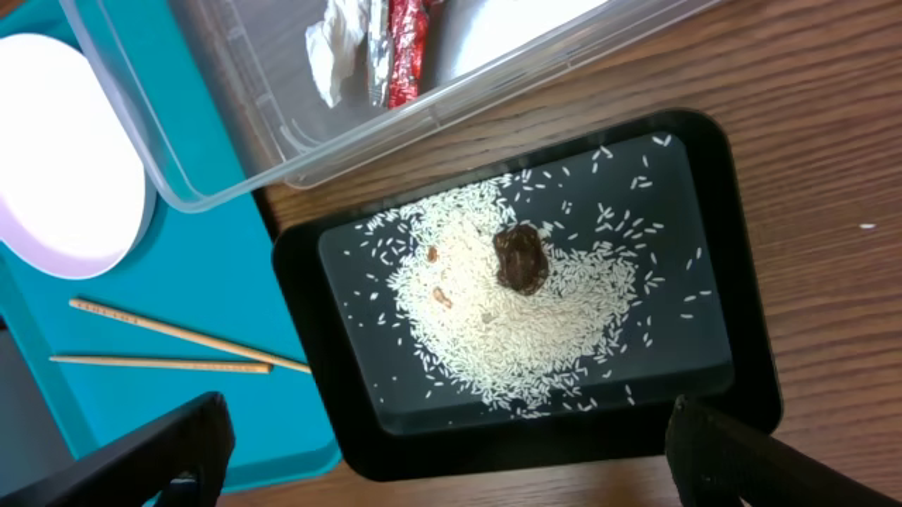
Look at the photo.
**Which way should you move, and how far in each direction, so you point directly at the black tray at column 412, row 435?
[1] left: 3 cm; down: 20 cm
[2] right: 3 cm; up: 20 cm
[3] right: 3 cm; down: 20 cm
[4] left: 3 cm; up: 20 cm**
1

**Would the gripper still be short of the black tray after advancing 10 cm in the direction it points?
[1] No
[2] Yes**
2

